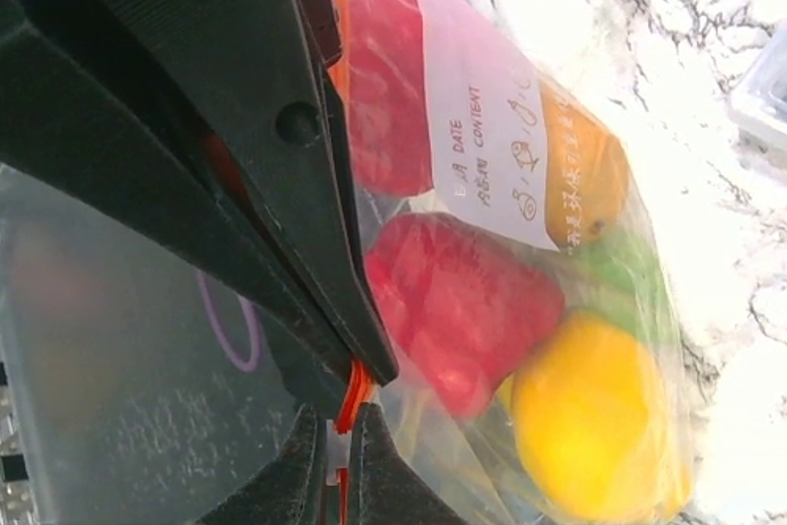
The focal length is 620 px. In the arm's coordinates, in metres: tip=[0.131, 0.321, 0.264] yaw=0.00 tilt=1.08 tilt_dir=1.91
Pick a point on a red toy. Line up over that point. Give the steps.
Red toy: at (466, 308)
Spot straight below the gripper: (527, 408)
Offset right in the image ≈ -0.019 m
Offset up in the image ≈ 0.042 m
Image right, in the arm's axes = (cos(yaw), sin(yaw)) = (cos(0.00), sin(0.00)) = (1.000, 0.000)
Image up, in the arm's axes = (-sin(yaw), cos(yaw)) = (0.000, 1.000)
Move = offset right * image right + offset up * image up = -0.019 * (1.000, 0.000) + 0.042 * (0.000, 1.000) = (-0.019, 0.042) m
Goal = tip + move = (0.131, 0.321) + (-0.019, 0.042) = (0.112, 0.363) m
Distance to move = sqrt((-0.019)^2 + 0.042^2) = 0.046 m
Lined up to begin with (within 0.02 m)? 0.046 >= 0.02, so no
